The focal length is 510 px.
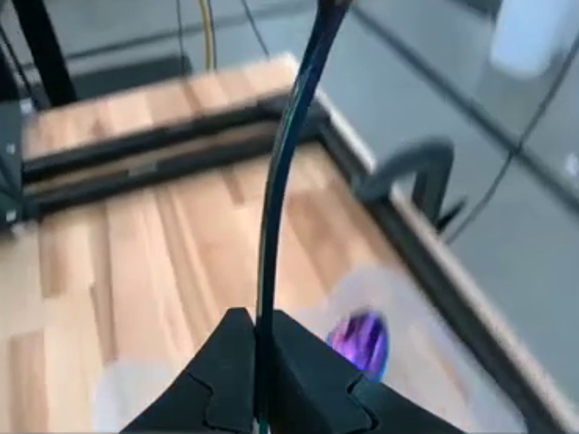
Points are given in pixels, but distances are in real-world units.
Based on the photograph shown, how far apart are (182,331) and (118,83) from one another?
194.1 centimetres

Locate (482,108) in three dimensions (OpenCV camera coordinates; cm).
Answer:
(69.0, -39.1, 198.8)

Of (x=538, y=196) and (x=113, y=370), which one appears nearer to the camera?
(x=113, y=370)

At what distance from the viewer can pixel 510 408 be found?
343 mm

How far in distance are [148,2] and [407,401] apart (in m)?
2.996

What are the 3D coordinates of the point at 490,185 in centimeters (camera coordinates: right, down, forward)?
(62.0, -9.6, 170.7)

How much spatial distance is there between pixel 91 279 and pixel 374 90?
1827mm

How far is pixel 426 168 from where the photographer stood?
0.462 m

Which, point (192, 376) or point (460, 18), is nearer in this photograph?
point (192, 376)

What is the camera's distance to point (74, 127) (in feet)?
1.853

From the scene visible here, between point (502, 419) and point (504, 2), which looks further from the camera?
point (504, 2)

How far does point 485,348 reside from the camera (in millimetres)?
363

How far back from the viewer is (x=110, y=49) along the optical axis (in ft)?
7.754

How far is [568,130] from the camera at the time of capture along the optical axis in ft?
6.226

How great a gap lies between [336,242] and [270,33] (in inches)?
85.96

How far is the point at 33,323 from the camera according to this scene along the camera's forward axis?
15.06 inches

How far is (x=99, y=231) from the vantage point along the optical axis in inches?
17.90
